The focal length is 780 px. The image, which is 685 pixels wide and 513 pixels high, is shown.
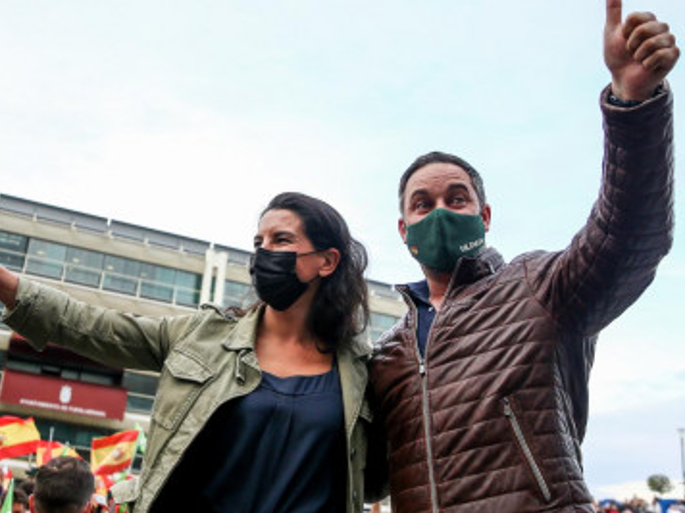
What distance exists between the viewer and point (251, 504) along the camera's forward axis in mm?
2523

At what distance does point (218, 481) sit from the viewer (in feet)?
8.42

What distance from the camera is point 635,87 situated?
2.24 metres

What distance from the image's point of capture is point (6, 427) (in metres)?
16.8

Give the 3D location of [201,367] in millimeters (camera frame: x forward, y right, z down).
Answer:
(2751, -500, 393)

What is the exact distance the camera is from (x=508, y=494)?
230 cm

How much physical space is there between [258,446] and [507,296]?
965 mm

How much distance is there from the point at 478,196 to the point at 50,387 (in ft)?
113

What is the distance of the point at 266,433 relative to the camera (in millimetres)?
2647

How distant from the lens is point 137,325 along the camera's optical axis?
2948mm

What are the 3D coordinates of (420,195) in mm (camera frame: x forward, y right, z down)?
(2954, 288, -230)

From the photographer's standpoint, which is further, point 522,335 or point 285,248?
point 285,248

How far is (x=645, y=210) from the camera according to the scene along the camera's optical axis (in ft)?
7.56

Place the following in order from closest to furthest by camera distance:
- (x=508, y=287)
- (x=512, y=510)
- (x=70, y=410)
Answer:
(x=512, y=510)
(x=508, y=287)
(x=70, y=410)

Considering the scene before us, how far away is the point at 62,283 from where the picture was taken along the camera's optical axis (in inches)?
1457

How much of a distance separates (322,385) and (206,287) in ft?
125

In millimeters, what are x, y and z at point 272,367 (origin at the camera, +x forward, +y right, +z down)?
(2868, -259, 407)

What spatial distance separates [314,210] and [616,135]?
1313 mm

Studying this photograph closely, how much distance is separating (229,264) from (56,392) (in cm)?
1191

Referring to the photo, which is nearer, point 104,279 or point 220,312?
point 220,312

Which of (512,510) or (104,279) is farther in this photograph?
(104,279)

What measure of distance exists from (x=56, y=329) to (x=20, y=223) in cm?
3753

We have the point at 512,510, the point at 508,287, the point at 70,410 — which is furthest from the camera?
the point at 70,410
